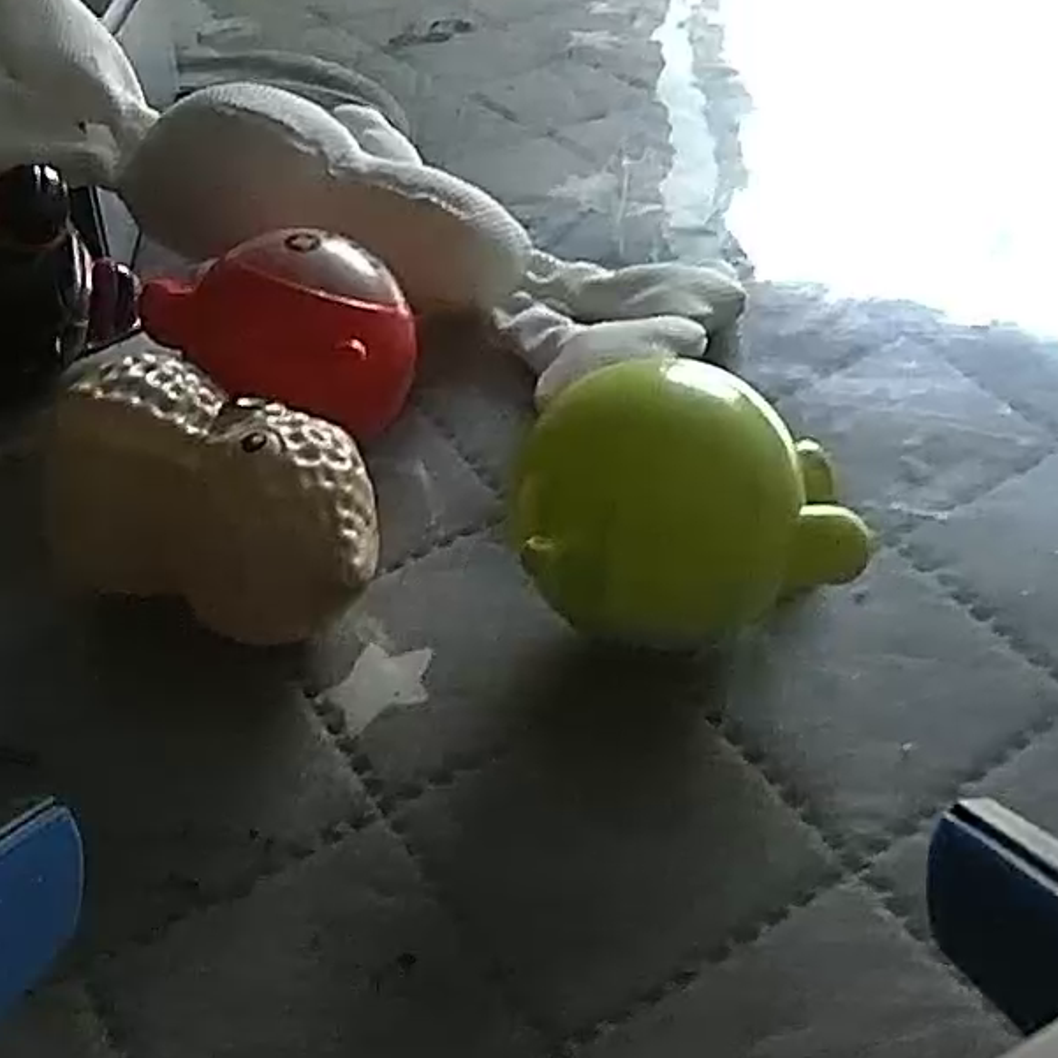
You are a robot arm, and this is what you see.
Question: When painting this scene from back to front, would the green round toy at column 655, row 499 be painted before the white plush rabbit?
[A] yes
[B] no
Answer: [B] no

Question: Imagine looking back at the camera from the far side of the scene. Would the green round toy at column 655, row 499 be on your left or right compared to the white plush rabbit?
[A] left
[B] right
Answer: [A] left

Question: If the white plush rabbit were exchanged with the green round toy at column 655, row 499, would the white plush rabbit have to travel leftward in the camera's view?
[A] no
[B] yes
Answer: [A] no

Question: A horizontal line sweeps up the photo from the bottom edge. Which of the red toy at column 303, row 326 or the tan peanut-shaped toy at column 215, row 516 does it touch first?
[A] the red toy
[B] the tan peanut-shaped toy
Answer: [B] the tan peanut-shaped toy

Question: In top-left-origin pixel coordinates, would checking whether the y of the red toy at column 303, row 326 exceeds the y of the green round toy at column 655, row 499 return true?
[A] yes
[B] no
Answer: [B] no

